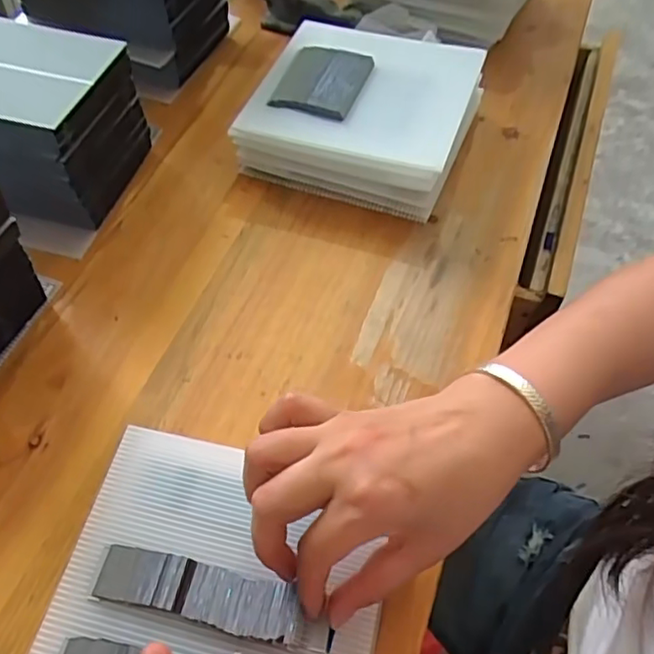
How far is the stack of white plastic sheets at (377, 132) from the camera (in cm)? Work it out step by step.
Endpoints: (257, 87), (462, 144)
Physical span ≈ 17.4 cm
Apparent span = √((462 - 257)² + (144 - 87)²) = 213 px
Focal length ≈ 600 px
Depth = focal length × physical span / apparent span = 600 × 17.4 / 213 = 49.0 cm
